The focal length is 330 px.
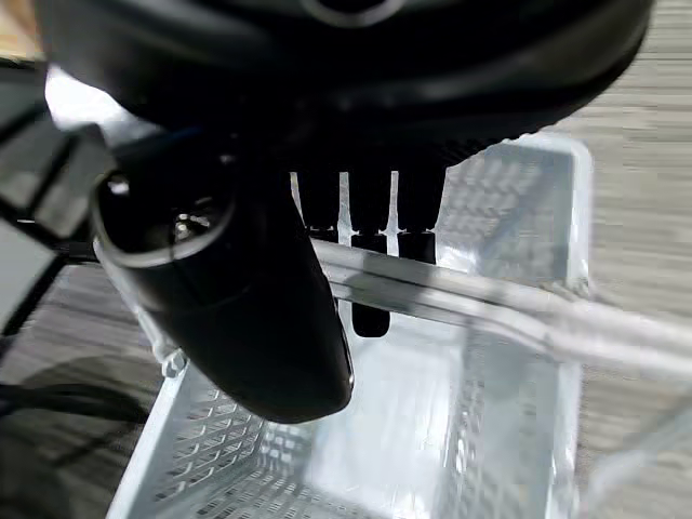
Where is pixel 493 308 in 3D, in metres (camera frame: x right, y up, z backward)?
(0.057, -0.015, -0.124)

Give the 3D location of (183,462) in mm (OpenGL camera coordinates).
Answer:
(-131, -158, -266)

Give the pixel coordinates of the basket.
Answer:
[357, 438]

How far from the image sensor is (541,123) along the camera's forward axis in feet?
0.201

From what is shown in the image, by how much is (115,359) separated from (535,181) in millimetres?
990

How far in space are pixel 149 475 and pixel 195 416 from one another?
0.161 ft

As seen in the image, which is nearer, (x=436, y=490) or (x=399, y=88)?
(x=399, y=88)

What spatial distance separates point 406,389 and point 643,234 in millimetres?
651

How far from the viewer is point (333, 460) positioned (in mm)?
409

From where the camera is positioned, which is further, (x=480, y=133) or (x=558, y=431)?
(x=558, y=431)

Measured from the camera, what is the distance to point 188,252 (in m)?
0.048

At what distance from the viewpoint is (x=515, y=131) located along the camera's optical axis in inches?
2.44

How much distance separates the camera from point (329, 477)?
0.400 metres

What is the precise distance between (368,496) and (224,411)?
21.2 cm

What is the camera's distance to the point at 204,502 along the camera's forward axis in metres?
0.287

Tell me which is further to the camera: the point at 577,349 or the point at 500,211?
the point at 500,211

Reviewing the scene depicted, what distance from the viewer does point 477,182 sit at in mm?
329

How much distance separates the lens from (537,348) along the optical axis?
131 mm
